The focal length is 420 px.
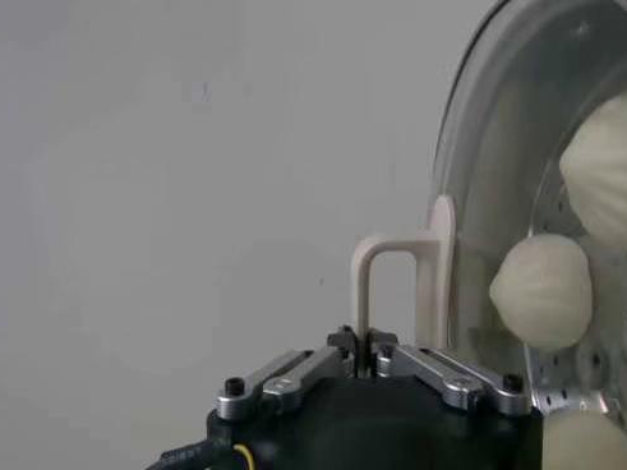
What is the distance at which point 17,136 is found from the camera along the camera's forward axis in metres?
0.50

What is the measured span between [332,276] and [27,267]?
373 mm

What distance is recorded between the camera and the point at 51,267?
52.7 cm

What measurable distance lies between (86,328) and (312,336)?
283 millimetres

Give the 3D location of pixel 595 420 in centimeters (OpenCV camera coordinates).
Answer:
(15.4, 10.1, 21.7)

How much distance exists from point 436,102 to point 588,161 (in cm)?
31.0

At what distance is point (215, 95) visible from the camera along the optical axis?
480 millimetres

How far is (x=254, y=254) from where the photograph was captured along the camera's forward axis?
0.51m

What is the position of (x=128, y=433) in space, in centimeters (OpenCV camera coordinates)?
(-24.5, 26.3, 56.5)

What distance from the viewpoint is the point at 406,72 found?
463 mm

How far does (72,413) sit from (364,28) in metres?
0.60

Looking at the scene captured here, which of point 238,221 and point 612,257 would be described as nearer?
point 612,257

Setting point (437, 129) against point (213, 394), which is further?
point (213, 394)

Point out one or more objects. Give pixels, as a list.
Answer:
- cover [507, 153]

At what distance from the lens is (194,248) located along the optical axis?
0.52 m

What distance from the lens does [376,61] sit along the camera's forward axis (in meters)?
0.46

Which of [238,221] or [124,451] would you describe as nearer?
[238,221]

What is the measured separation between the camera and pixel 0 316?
0.54m
